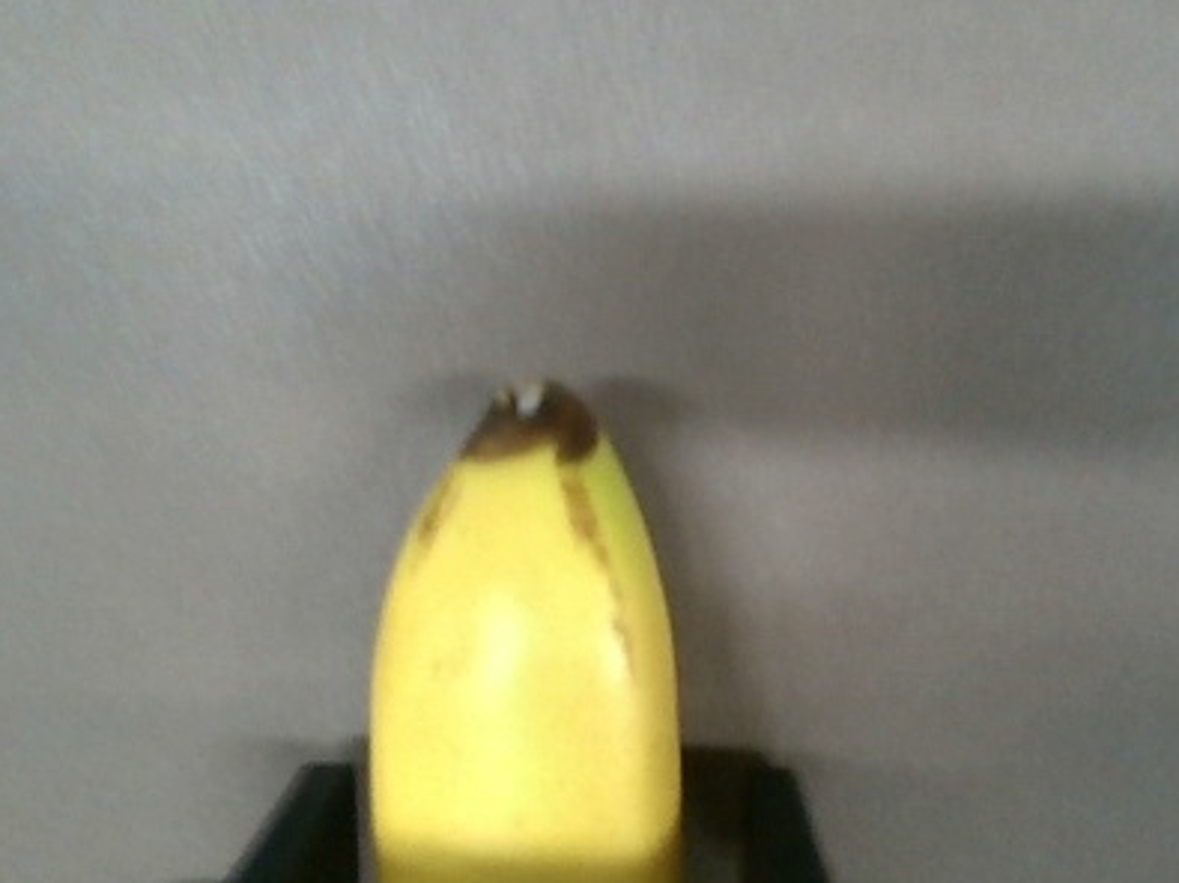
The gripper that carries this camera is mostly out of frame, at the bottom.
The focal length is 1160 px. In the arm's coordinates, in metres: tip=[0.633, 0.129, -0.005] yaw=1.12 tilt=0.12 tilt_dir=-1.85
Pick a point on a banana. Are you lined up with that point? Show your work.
Banana: pixel (526, 744)
Where the gripper would land: (545, 864)
Offset right in the picture ≈ 0.005 m
Offset up in the picture ≈ 0.031 m
Picture right, in the arm's axes = (cos(yaw), sin(yaw)) = (cos(1.12), sin(1.12)) = (0.436, 0.900)
Picture up, in the arm's axes = (-sin(yaw), cos(yaw)) = (-0.900, 0.436)
Move = offset right · picture right + offset up · picture up = 0.005 · (0.436, 0.900) + 0.031 · (-0.900, 0.436) = (-0.026, 0.018) m
New position = tip + move = (0.633, 0.129) + (-0.026, 0.018) = (0.607, 0.147) m
Length of the move = √((-0.026)² + 0.018²) = 0.032 m
Lined up (within 0.02 m)? 0.032 ≥ 0.02, so no
